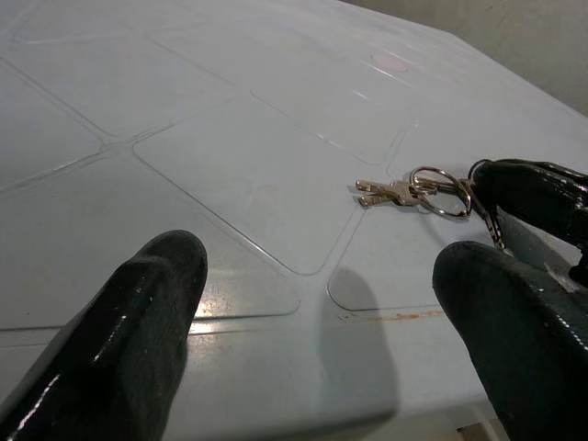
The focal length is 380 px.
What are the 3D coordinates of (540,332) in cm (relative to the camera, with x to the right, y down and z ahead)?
(4.2, 1.9, 6.3)

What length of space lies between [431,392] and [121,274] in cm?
10.1

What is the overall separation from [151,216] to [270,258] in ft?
0.158

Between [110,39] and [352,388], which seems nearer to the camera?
[352,388]

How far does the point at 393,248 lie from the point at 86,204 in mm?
127

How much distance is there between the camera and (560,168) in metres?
0.199

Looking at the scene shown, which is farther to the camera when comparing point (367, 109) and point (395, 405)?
point (367, 109)

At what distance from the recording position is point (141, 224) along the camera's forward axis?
0.136 meters

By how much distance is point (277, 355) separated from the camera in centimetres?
11.1

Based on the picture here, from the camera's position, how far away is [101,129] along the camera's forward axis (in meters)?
0.175

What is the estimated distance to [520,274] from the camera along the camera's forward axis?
0.073 m

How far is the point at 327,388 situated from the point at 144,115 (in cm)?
16.4

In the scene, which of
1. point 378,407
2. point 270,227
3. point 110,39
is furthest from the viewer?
point 110,39

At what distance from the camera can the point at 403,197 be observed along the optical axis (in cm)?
20.1

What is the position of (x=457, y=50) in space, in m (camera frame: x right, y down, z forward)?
(0.339, -0.359, 0.778)

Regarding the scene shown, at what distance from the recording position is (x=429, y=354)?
0.130 m

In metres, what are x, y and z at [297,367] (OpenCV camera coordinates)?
(0.000, 0.044, 0.110)

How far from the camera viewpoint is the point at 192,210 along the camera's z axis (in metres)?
0.149

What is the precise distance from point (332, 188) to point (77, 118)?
0.129 m

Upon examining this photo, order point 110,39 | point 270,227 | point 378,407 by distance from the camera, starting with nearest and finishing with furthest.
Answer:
point 378,407, point 270,227, point 110,39

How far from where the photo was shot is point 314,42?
0.427 meters

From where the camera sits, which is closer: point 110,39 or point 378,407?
point 378,407

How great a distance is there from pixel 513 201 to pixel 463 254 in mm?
144
